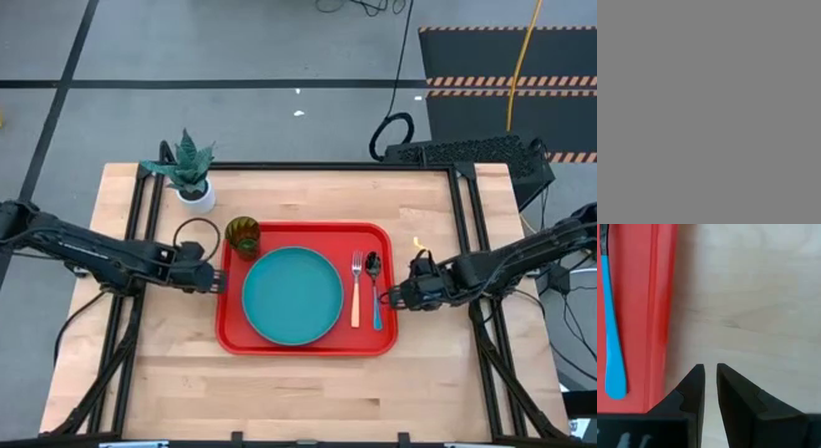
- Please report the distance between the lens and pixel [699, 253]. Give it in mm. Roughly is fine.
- 115 mm
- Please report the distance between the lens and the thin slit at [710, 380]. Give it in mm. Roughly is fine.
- 142 mm
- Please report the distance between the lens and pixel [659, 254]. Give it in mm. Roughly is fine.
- 111 mm
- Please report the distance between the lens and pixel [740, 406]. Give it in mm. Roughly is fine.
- 68 mm
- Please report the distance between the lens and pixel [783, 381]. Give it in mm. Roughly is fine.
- 132 mm
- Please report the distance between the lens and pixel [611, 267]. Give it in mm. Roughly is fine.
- 128 mm
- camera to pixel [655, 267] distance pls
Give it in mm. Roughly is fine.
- 114 mm
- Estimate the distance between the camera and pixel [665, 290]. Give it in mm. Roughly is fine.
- 116 mm
